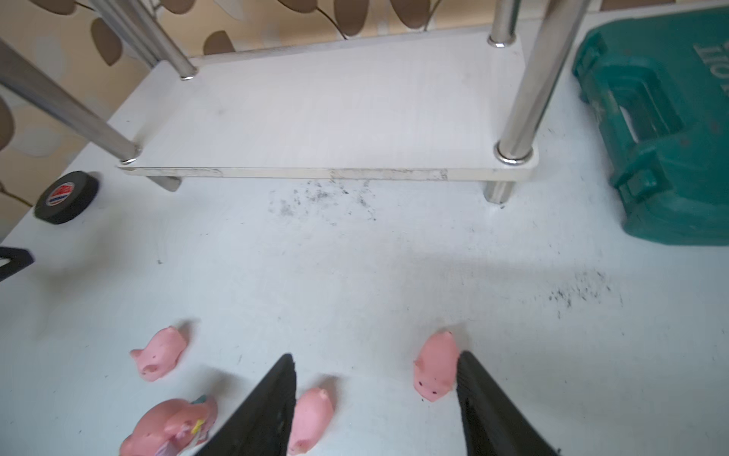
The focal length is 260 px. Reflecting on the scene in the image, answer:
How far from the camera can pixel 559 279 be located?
0.786 feet

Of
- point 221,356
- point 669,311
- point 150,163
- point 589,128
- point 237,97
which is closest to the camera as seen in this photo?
point 669,311

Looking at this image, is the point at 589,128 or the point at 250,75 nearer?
the point at 589,128

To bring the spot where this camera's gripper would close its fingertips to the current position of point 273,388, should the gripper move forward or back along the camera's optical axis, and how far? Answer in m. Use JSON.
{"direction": "back", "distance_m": 0.018}

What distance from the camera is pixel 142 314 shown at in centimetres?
31.1

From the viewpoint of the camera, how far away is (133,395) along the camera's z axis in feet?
0.872

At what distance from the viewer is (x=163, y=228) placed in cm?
37.7

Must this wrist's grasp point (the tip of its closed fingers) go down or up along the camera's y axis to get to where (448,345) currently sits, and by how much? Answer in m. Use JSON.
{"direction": "down", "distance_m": 0.049}

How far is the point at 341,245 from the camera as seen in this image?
0.303 meters

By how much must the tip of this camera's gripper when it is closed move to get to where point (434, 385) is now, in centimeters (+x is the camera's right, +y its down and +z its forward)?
(5.4, 7.6, 12.0)

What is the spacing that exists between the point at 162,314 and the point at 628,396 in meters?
0.459

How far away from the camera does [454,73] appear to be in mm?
311

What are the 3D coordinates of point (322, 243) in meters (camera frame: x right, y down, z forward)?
(-0.057, 0.022, 0.310)

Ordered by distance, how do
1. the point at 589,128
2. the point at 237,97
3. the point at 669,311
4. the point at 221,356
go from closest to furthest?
the point at 669,311
the point at 221,356
the point at 589,128
the point at 237,97

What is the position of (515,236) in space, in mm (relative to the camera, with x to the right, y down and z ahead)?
(152, 12, 267)

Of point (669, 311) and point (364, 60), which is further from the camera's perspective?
point (364, 60)

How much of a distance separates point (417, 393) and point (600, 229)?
0.761 ft

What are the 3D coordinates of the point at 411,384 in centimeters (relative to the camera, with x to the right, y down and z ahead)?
(3.6, 13.1, 22.3)

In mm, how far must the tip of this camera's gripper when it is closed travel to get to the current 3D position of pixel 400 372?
154

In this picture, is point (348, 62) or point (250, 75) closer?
point (348, 62)

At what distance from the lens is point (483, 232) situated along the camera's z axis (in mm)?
276

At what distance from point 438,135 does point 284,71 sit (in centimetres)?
27.9

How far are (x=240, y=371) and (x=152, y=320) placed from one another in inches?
5.63

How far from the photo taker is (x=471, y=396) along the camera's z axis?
3.23 inches

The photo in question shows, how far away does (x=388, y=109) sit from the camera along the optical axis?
305 millimetres

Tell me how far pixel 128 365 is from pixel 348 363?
0.253 meters

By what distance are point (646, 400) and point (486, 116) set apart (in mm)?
253
